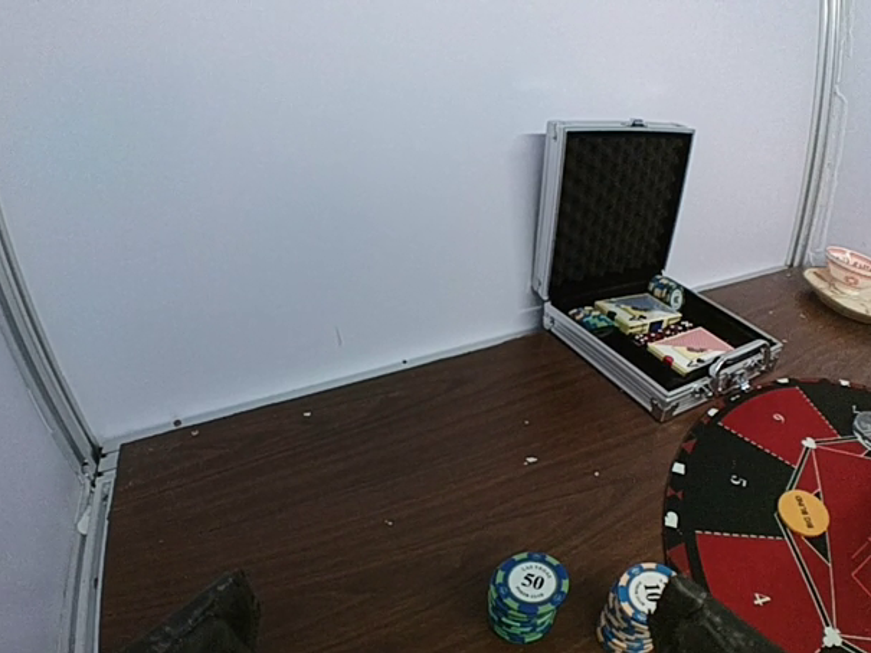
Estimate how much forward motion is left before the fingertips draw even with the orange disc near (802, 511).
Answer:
16.7 centimeters
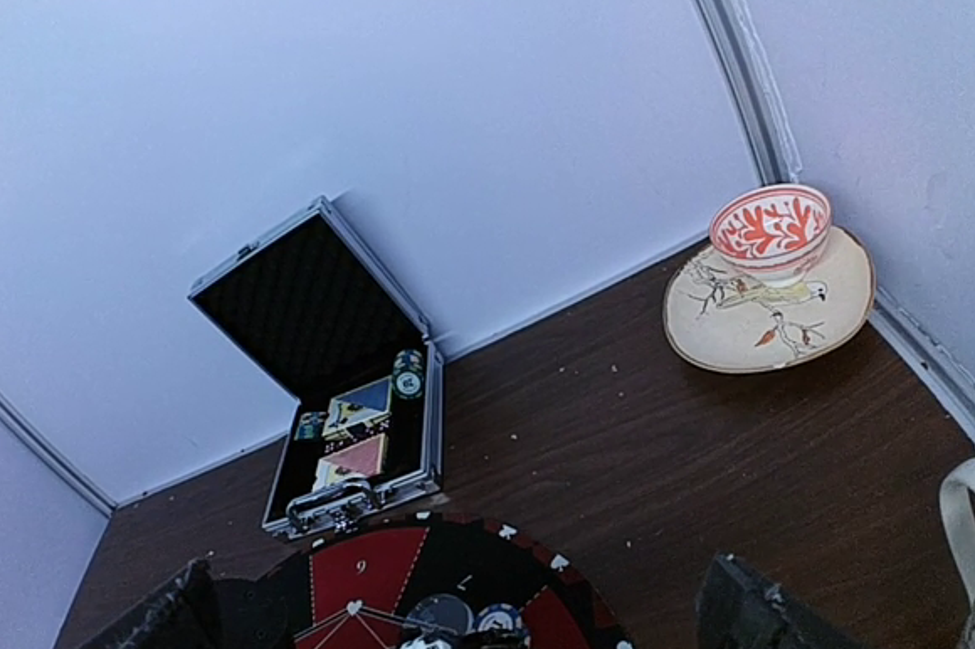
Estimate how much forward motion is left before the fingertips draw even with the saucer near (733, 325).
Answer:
34.9 centimeters
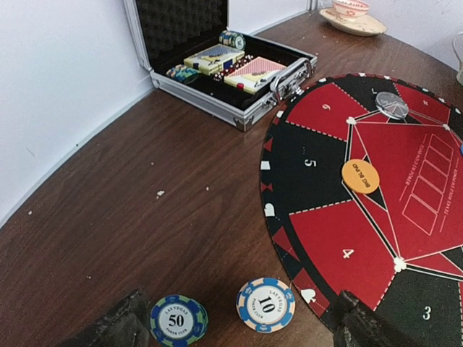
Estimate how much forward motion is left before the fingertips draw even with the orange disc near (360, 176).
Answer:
18.0 centimeters
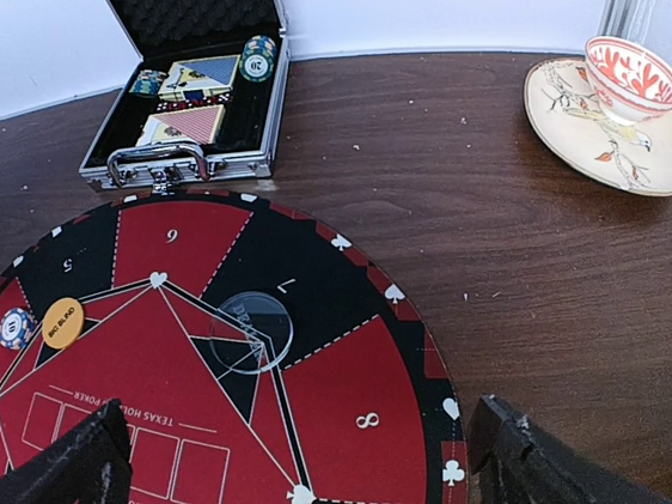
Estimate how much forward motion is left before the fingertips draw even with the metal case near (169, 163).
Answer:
28.5 centimeters
